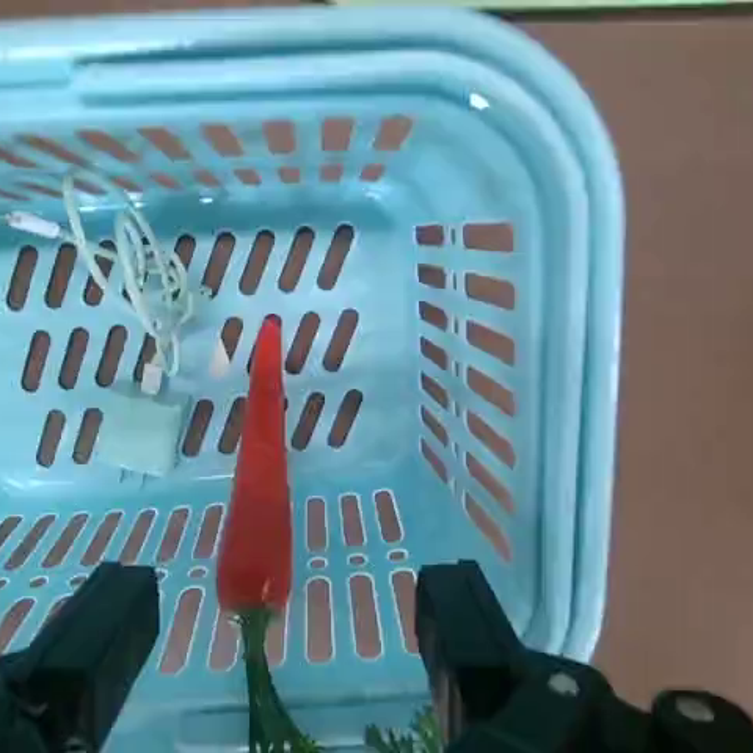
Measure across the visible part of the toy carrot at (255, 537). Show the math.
Actual size ≈ 3.0 cm
Endpoints: (221, 540), (291, 534)
Size in the image = √((291 − 221)² + (540 − 534)²) = 70 px
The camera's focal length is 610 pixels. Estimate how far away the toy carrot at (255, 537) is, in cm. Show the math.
Depth = focal length × actual size / size in the image = 610 × 3.0 / 70 = 26.1 cm
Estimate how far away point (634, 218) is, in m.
0.337
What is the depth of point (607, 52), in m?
0.316
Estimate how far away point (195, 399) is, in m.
0.357
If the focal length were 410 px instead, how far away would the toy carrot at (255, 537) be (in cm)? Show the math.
Depth = focal length × actual size / size in the image = 410 × 3.0 / 70 = 17.6 cm
